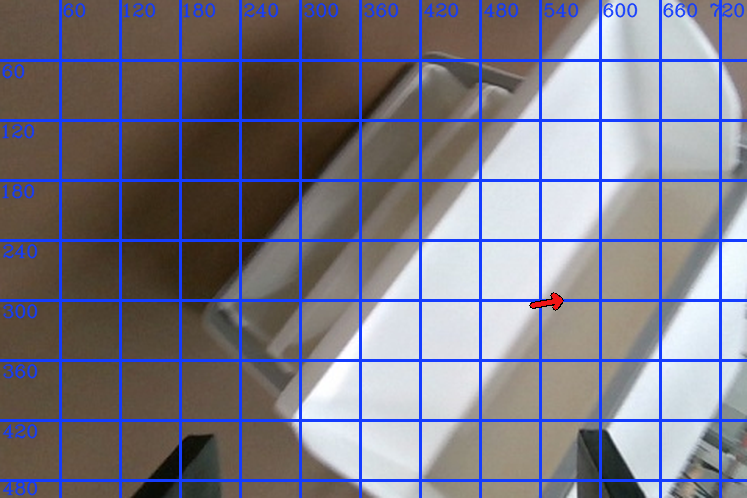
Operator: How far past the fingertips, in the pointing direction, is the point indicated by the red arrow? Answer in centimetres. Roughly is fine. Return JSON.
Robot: {"answer_cm": 22}
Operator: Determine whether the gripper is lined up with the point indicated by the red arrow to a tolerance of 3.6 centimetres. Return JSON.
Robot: {"answer": false}
